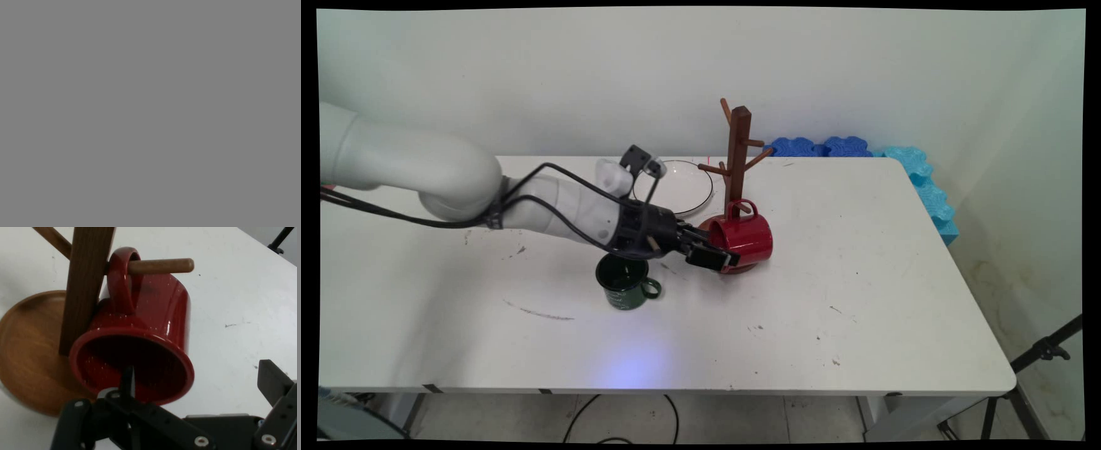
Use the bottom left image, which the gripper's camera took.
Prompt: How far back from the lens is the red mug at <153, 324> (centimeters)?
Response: 19.9 cm

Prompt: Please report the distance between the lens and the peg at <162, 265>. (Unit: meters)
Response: 0.186 m

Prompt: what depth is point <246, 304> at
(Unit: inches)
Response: 18.2 in

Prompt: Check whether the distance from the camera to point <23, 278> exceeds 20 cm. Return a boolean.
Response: True

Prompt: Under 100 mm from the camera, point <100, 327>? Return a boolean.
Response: False

